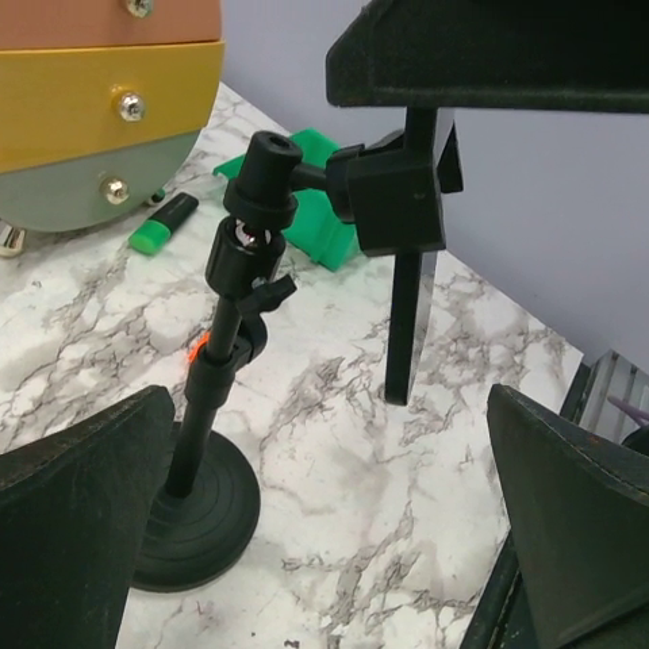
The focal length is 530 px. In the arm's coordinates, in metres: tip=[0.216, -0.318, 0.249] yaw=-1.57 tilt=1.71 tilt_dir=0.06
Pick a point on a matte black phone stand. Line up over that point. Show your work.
Matte black phone stand: at (207, 392)
Going straight down, the gripper lands: below the picture
Error right in the picture ≈ -0.029 m
Error up in the picture ≈ 0.076 m
Picture right, in the arm's axes = (cos(yaw), sin(yaw)) = (cos(-1.57), sin(-1.57)) = (0.001, -1.000)
Picture up, in the arm's axes = (-sin(yaw), cos(yaw)) = (1.000, 0.001)
Move = error right * picture right + error up * picture up = -0.029 * (0.001, -1.000) + 0.076 * (1.000, 0.001) = (0.076, 0.029) m
Target = tip + move = (0.216, -0.318) + (0.076, 0.029) = (0.292, -0.289) m
Distance to move = sqrt(0.076^2 + 0.029^2) = 0.081 m
Lined up already (within 0.02 m)? 0.081 >= 0.02, so no
